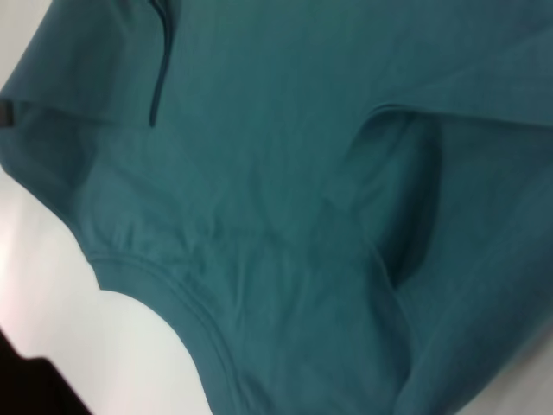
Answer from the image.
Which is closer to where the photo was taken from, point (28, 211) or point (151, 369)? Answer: point (151, 369)
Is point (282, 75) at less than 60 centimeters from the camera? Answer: Yes.
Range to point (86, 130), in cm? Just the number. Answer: 42.6
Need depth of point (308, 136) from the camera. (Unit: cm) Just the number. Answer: 28.2
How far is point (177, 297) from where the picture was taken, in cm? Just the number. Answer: 32.7
